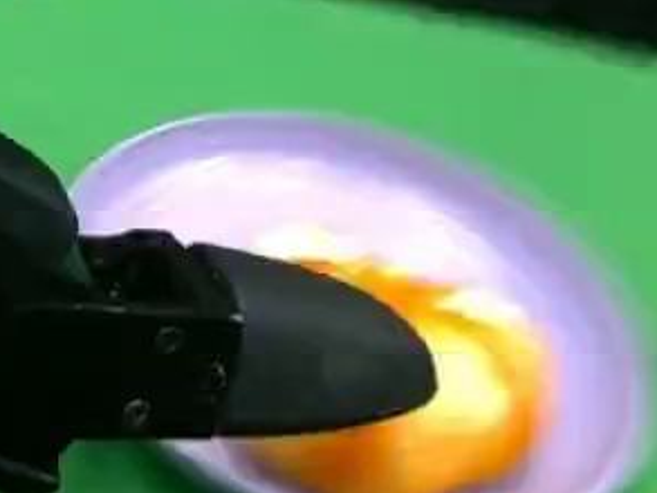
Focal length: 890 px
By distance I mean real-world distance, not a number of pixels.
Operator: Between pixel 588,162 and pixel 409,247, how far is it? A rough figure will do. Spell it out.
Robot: seven inches
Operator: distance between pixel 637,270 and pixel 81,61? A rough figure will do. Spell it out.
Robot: eleven inches
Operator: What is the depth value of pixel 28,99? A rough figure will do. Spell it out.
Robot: fifteen inches
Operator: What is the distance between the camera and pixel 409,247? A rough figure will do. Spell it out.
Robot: fourteen inches
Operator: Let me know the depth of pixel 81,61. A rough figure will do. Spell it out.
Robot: sixteen inches
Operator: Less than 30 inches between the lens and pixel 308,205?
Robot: yep
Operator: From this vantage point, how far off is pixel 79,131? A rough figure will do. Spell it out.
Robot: fourteen inches
